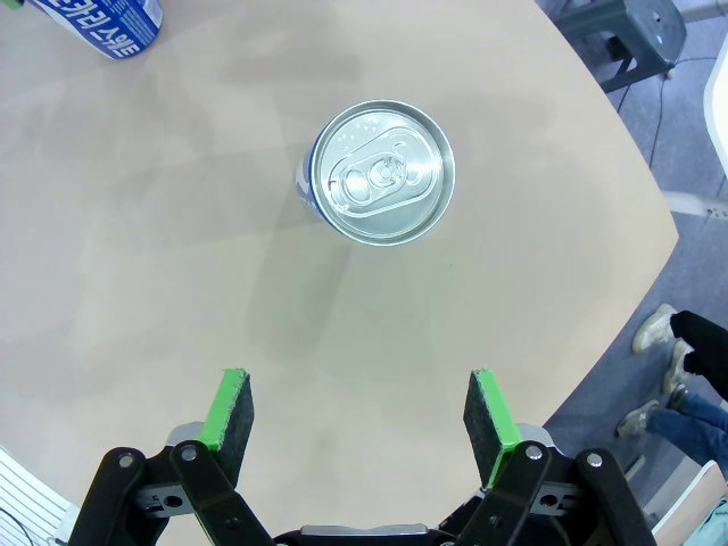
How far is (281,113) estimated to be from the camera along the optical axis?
0.246 meters

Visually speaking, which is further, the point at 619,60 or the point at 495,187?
the point at 619,60

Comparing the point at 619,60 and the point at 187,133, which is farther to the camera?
the point at 619,60

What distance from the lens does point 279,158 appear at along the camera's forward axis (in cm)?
25.2

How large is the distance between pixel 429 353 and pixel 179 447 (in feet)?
0.786

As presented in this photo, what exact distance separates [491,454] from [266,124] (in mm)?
228

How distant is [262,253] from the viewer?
0.264 m

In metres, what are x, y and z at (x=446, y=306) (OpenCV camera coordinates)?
(0.060, 0.019, 0.301)

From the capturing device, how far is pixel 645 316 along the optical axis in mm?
1482

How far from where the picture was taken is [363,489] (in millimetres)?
326

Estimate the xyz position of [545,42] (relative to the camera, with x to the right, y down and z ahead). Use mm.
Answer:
(145, -192, 269)

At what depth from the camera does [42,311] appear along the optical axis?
0.236 meters

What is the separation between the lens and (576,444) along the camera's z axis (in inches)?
61.95

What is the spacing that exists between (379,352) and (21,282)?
0.280m

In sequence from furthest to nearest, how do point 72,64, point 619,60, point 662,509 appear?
point 662,509 → point 619,60 → point 72,64

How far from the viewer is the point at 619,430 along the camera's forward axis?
1.597 meters

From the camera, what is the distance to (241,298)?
268 mm

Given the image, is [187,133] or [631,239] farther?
[631,239]

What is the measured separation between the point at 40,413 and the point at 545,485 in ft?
1.178

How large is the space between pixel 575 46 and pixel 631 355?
4.218ft

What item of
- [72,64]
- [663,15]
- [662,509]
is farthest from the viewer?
[662,509]

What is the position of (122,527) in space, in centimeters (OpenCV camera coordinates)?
(-5.3, 5.3, 6.6)

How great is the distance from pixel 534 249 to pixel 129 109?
0.314 m
